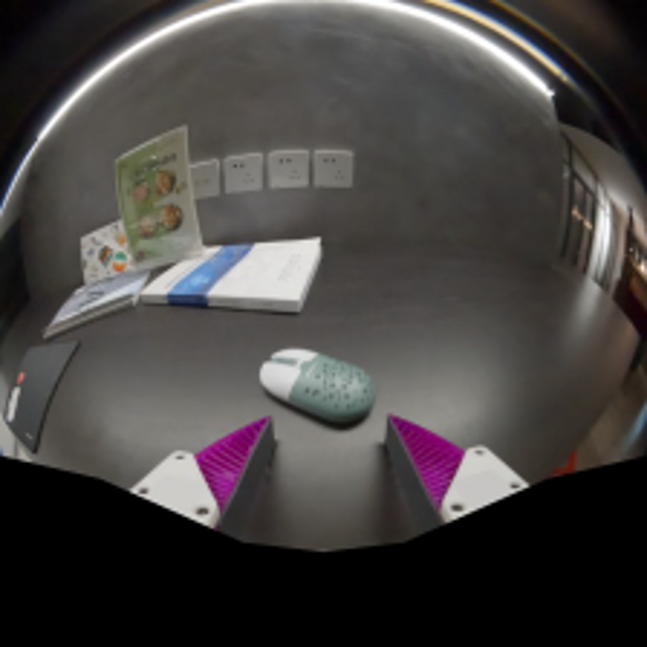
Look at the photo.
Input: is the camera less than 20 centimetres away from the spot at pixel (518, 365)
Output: no
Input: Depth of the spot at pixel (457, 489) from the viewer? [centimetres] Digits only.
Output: 6.7
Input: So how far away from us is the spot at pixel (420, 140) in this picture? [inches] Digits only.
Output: 18.0
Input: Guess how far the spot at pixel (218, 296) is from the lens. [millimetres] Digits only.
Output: 345
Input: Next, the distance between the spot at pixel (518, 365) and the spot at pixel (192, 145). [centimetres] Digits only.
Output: 74.3
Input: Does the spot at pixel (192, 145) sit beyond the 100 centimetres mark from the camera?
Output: no
